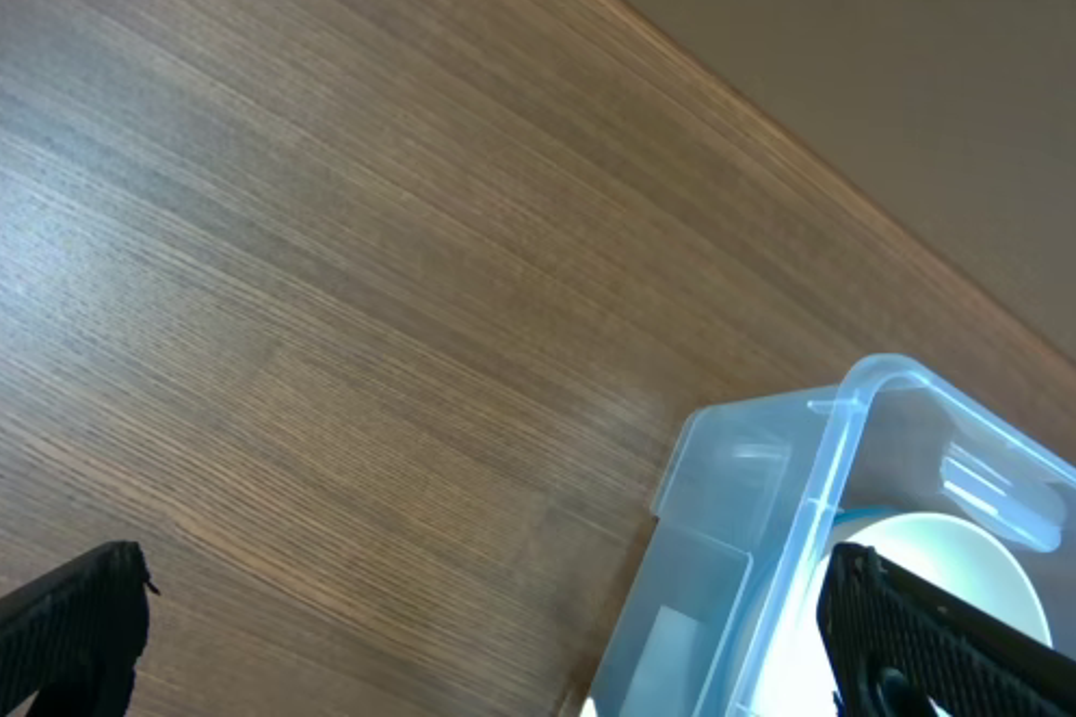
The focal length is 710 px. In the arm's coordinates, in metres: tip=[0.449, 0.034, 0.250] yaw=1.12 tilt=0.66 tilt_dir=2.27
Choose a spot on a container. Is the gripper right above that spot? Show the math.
Container: at (884, 442)
Where the gripper would land: (321, 467)
Offset right in the image ≈ 0.255 m
Offset up in the image ≈ 0.015 m
Image right, in the arm's axes = (cos(yaw), sin(yaw)) = (cos(1.12), sin(1.12)) = (0.436, 0.900)
Image up, in the arm's axes = (-sin(yaw), cos(yaw)) = (-0.900, 0.436)
Move = offset right × image right + offset up × image up = 0.255 × (0.436, 0.900) + 0.015 × (-0.900, 0.436) = (0.098, 0.236) m
New position = tip + move = (0.449, 0.034) + (0.098, 0.236) = (0.547, 0.270) m
Length of the move = √(0.098² + 0.236²) = 0.256 m
Lined up (within 0.02 m)? 0.256 ≥ 0.02, so no
